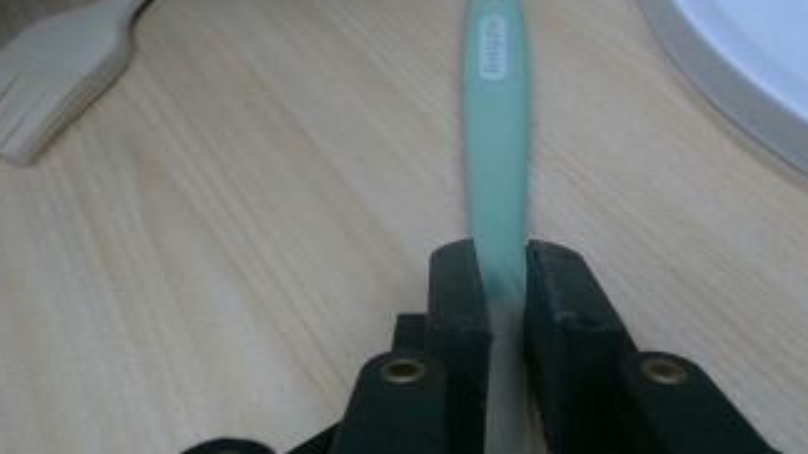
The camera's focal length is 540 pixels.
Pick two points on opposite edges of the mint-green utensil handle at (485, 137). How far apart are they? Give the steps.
Real span ≈ 1.4 cm
Edges: (462, 137), (527, 137)
Apparent span = 527 - 462 = 65 px
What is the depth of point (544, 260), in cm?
8.9
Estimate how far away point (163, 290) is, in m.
0.122
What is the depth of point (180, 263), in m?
0.125
